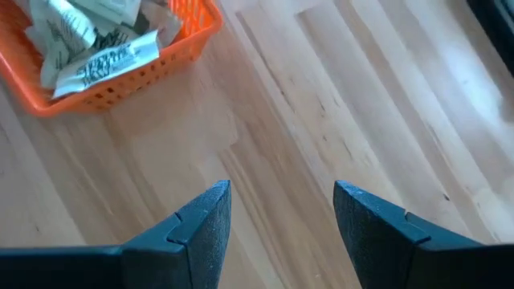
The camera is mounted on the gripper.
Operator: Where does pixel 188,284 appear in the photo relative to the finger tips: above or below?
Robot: below
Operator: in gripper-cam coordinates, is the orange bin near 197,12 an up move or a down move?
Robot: up
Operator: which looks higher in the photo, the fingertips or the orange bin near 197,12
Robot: the orange bin near 197,12
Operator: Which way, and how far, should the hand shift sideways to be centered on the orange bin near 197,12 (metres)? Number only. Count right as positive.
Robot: -0.052
